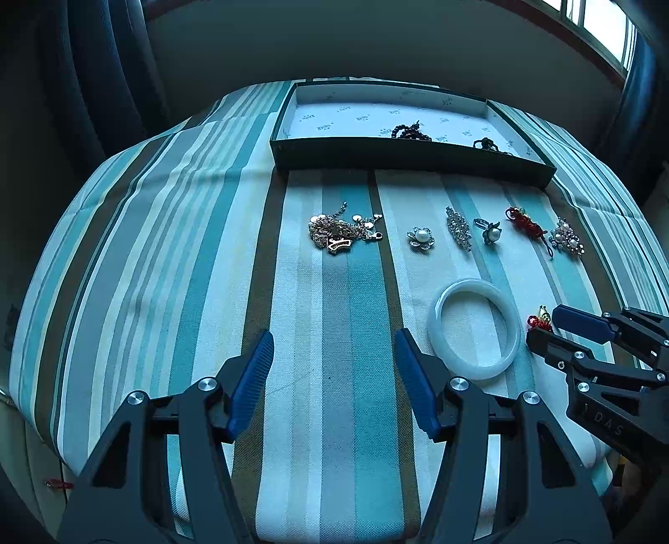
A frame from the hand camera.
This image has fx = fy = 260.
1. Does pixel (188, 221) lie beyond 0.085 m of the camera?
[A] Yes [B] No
[A]
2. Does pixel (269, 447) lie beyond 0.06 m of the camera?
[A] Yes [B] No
[A]
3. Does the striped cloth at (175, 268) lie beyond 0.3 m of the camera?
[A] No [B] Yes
[A]
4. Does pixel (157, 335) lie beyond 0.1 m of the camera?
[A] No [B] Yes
[B]
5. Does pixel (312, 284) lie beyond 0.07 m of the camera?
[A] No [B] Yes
[B]
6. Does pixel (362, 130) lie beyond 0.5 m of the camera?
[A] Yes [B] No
[B]
